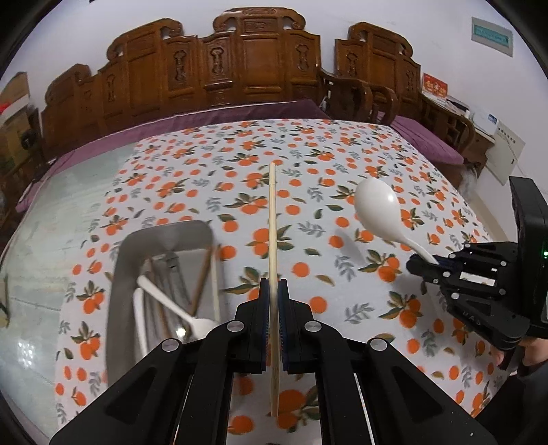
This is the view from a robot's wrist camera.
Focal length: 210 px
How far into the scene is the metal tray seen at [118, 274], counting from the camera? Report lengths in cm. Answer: 18.6 centimeters
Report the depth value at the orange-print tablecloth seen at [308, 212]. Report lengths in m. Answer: 0.313 meters
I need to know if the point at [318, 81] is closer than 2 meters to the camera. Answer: yes
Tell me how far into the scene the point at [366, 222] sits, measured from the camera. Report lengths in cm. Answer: 18.8 centimeters
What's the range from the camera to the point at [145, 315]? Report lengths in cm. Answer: 20.0 centimeters
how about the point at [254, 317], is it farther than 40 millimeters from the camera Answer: yes
